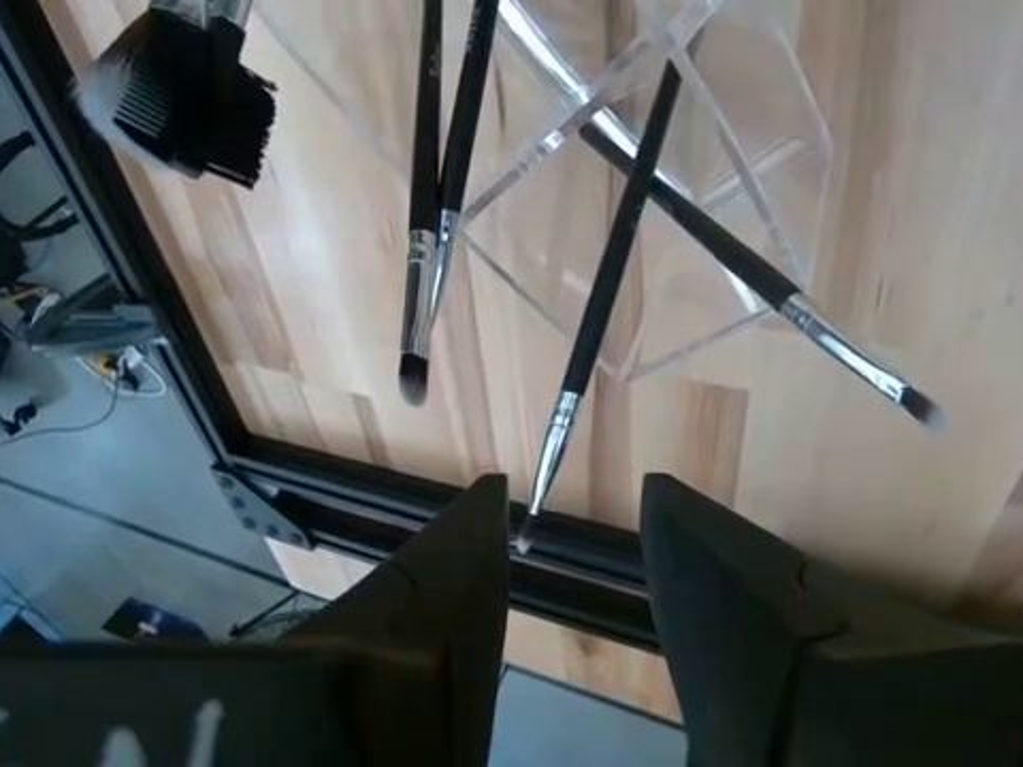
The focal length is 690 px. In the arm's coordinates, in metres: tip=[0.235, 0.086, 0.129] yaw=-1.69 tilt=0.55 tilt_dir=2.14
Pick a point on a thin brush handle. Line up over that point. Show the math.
Thin brush handle: pixel (474, 75)
Where the gripper would land: (750, 182)
Error right in the image ≈ -0.059 m
Error up in the image ≈ 0.040 m
Image right, in the arm's axes = (cos(yaw), sin(yaw)) = (cos(-1.69), sin(-1.69)) = (-0.119, -0.993)
Image up, in the arm's axes = (-sin(yaw), cos(yaw)) = (0.993, -0.119)
Move = error right · image right + error up · image up = -0.059 · (-0.119, -0.993) + 0.040 · (0.993, -0.119) = (0.047, 0.054) m
Target = tip + move = (0.235, 0.086) + (0.047, 0.054) = (0.282, 0.140) m
Length of the move = √(0.047² + 0.054²) = 0.072 m
Lined up already (within 0.02 m)? 0.072 ≥ 0.02, so no
